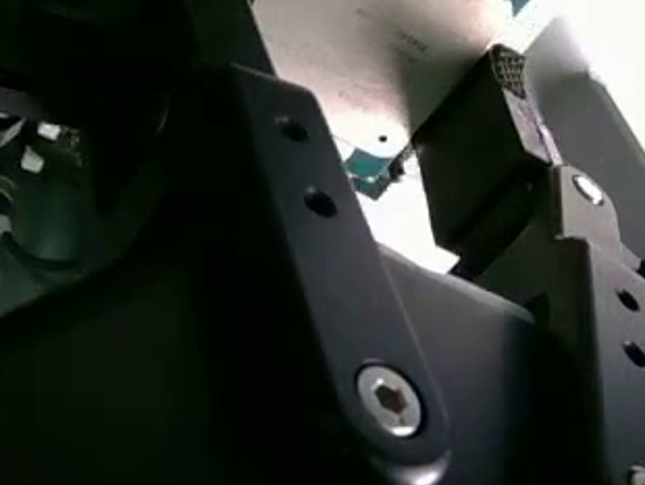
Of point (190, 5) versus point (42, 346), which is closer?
point (42, 346)

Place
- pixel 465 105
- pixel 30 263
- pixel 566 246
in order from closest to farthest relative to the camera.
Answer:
pixel 566 246 → pixel 465 105 → pixel 30 263

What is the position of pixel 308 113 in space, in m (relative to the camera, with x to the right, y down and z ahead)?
(-0.002, -0.015, 0.094)

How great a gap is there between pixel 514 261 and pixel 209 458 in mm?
68

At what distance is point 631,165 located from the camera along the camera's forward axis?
1.083ft

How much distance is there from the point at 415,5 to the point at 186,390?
9.7 cm

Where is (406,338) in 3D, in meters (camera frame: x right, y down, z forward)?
(0.008, 0.009, 0.076)

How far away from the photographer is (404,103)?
15.2 centimetres

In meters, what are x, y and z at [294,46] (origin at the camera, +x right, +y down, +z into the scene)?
(-0.005, -0.035, 0.145)

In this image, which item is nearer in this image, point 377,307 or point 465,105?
point 377,307

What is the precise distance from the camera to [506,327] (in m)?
0.099

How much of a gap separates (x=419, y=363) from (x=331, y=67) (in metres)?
0.085

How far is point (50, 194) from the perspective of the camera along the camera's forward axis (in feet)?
1.205

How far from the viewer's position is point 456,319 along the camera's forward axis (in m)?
0.095

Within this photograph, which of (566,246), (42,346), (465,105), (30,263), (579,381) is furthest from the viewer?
(30,263)

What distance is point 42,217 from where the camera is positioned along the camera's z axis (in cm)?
36.2

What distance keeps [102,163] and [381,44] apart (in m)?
0.060

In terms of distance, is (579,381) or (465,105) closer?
(579,381)

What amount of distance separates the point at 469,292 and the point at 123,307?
0.144 feet

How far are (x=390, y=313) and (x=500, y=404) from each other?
20mm

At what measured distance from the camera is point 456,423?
0.273ft

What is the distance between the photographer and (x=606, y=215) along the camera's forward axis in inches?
4.97

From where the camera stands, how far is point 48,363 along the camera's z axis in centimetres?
6.6
